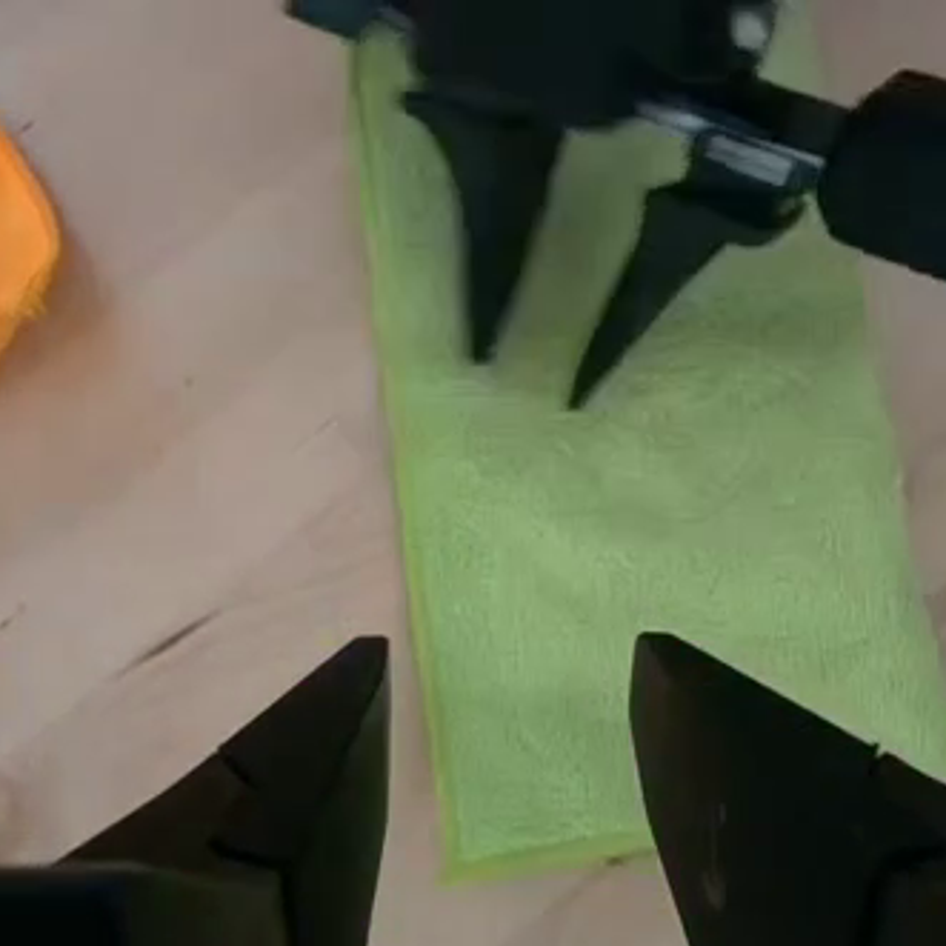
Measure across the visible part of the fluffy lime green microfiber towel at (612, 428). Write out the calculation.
Real size: about 15.6 cm
Edges: (394, 463), (875, 388)
Size in pixels = sqrt((875 - 394)^2 + (463 - 388)^2) = 487 px
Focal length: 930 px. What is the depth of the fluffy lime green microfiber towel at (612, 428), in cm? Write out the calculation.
Distance = focal length * real size / size in pixels = 930 * 15.6 / 487 = 29.8 cm
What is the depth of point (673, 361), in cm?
29.6
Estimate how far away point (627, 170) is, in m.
0.301
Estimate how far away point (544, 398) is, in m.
0.296
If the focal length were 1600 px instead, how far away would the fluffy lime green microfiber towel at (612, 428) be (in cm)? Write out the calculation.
Distance = focal length * real size / size in pixels = 1600 * 15.6 / 487 = 51.3 cm
